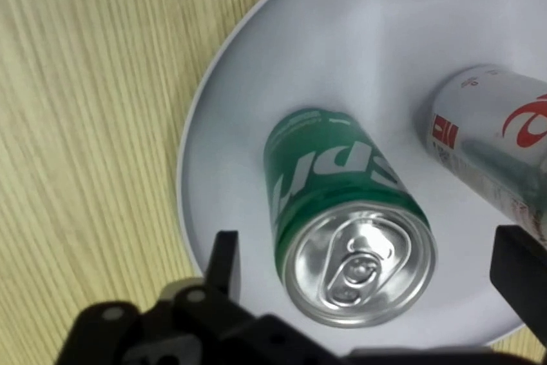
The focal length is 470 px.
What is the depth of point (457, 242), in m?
0.29
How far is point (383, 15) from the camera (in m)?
0.23
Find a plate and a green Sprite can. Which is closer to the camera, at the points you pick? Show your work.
Plate: pixel (355, 37), depth ≈ 22.9 cm
Green Sprite can: pixel (355, 251), depth ≈ 15.9 cm
Comparison: 15.9 < 22.9
Answer: green Sprite can
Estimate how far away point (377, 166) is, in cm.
17.5
